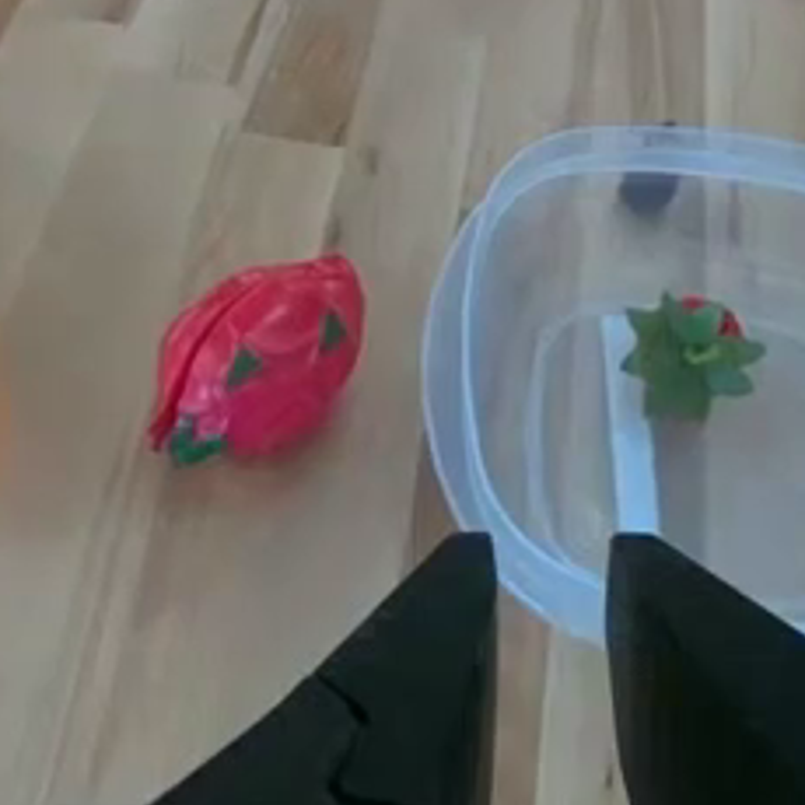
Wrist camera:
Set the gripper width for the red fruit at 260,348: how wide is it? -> 5.4 centimeters.
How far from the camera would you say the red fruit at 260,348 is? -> 30.1 centimeters.
